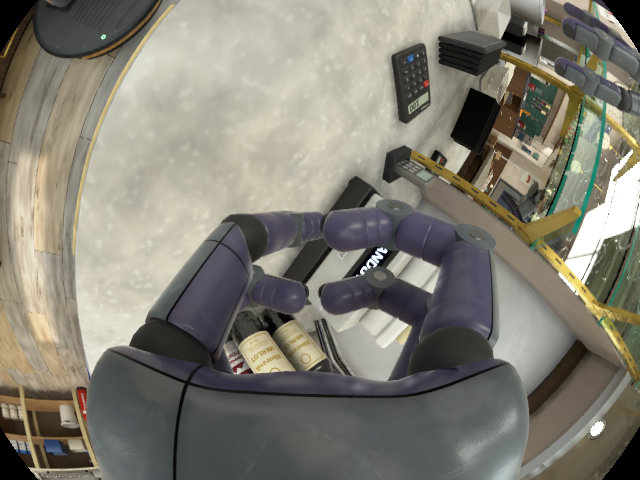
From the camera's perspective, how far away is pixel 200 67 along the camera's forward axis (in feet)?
0.466

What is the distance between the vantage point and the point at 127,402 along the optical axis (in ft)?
0.062

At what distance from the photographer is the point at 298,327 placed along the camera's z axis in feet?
1.564

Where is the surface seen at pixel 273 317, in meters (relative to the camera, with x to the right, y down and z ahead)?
(-0.106, 0.177, 0.482)

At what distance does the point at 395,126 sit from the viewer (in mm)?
383

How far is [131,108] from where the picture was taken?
0.123m

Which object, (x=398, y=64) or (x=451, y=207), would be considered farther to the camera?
(x=451, y=207)

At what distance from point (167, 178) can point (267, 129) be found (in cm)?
12.7

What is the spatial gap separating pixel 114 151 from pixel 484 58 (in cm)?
60.0

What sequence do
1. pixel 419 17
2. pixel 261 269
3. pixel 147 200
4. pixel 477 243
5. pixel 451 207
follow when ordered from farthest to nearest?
pixel 451 207 > pixel 419 17 > pixel 147 200 > pixel 261 269 > pixel 477 243

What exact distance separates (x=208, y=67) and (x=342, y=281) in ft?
0.724

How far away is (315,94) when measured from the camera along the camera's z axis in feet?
0.792

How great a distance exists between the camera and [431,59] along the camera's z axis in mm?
308

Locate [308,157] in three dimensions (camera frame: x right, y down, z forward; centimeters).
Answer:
(-1.7, -11.9, 30.6)

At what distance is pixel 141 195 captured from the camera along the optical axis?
7.09 inches

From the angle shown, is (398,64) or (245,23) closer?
(245,23)

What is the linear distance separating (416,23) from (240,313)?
658 mm

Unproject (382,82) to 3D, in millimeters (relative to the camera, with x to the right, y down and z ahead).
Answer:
(101, -254, 288)

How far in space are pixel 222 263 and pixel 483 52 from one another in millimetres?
507

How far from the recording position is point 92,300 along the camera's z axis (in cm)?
18.3

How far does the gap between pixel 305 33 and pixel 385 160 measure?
30.8 cm

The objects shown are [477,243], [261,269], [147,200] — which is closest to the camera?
[477,243]
